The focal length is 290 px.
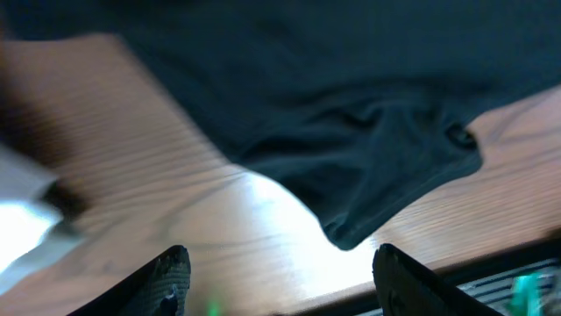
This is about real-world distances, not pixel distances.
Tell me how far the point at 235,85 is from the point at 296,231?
0.15 metres

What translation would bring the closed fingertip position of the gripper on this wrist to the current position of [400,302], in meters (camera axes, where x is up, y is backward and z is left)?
(-0.006, 0.017, -0.034)

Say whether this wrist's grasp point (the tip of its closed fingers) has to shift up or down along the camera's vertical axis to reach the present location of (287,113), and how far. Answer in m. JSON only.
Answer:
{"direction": "up", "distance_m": 0.066}

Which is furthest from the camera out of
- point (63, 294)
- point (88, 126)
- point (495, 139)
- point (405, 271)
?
point (63, 294)

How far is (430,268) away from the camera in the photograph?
31.6 centimetres

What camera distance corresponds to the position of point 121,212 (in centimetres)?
23.7

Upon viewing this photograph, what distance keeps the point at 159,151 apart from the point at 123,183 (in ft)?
0.14

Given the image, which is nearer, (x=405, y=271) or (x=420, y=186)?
(x=405, y=271)

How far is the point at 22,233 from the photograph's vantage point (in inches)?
7.10

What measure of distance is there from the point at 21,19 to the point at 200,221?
18.0 cm

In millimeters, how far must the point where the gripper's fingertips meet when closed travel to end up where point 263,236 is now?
177

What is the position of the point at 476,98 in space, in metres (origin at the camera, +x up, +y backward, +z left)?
(0.046, -0.219, -0.150)

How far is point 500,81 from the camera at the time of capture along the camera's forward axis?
214mm

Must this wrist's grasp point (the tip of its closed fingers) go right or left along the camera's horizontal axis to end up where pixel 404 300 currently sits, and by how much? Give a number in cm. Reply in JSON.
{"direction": "right", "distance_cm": 3.3}

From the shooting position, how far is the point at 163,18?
171 mm

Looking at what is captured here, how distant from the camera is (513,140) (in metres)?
0.24

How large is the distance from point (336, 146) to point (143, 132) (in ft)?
0.48

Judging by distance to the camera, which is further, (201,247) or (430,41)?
(201,247)

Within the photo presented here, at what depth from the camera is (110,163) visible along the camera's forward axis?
0.21 m

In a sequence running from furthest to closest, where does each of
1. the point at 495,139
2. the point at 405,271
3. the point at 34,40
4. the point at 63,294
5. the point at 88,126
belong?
the point at 63,294, the point at 495,139, the point at 88,126, the point at 34,40, the point at 405,271

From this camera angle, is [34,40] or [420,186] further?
[420,186]

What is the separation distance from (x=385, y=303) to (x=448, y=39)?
0.608 feet

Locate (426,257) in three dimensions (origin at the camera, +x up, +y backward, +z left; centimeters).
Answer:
(-10.7, -30.7, -15.6)

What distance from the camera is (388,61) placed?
0.646 ft

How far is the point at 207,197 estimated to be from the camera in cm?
23.9

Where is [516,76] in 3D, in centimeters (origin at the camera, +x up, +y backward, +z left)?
(6.2, -21.3, -17.7)

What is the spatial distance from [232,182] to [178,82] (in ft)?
0.29
